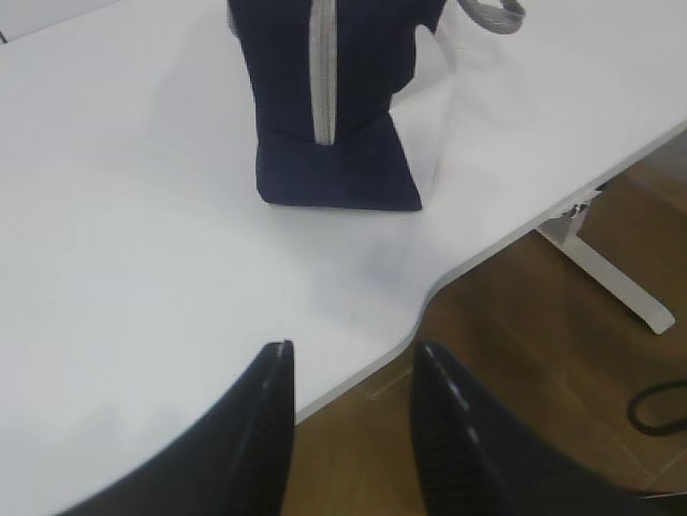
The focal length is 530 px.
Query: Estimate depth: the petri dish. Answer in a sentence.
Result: I can't see the petri dish here.
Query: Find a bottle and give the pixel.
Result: I don't see the bottle anywhere in the frame.
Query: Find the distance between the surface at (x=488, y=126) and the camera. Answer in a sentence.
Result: The distance from the camera to the surface at (x=488, y=126) is 49.2 centimetres.
